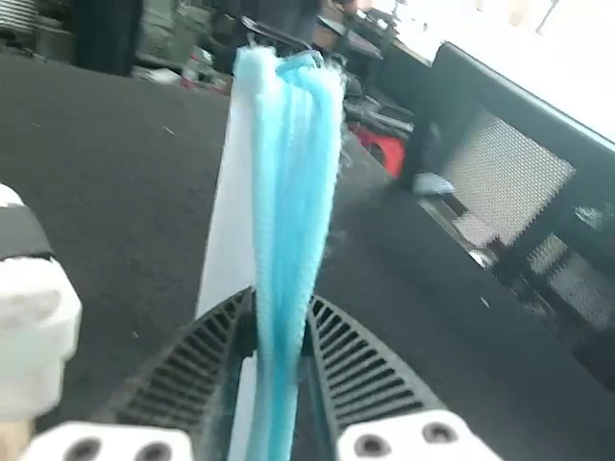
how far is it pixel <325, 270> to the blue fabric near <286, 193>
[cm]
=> 29.6 cm
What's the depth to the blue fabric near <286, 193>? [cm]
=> 11.6 cm
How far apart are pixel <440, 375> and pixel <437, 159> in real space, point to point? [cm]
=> 34.9 cm
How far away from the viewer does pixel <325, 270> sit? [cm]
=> 40.6 cm
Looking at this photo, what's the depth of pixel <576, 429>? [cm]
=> 36.4 cm
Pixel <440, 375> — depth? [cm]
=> 35.5 cm
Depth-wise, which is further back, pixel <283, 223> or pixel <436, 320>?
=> Pixel <436, 320>
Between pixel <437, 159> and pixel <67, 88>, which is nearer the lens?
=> Pixel <67, 88>
